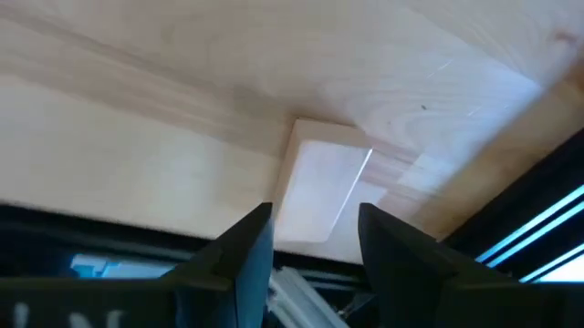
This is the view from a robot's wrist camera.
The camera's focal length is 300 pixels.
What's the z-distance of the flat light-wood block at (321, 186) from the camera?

around 0.130 m

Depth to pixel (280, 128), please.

around 0.129 m

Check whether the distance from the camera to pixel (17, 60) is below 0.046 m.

no

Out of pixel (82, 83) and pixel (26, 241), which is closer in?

pixel (82, 83)

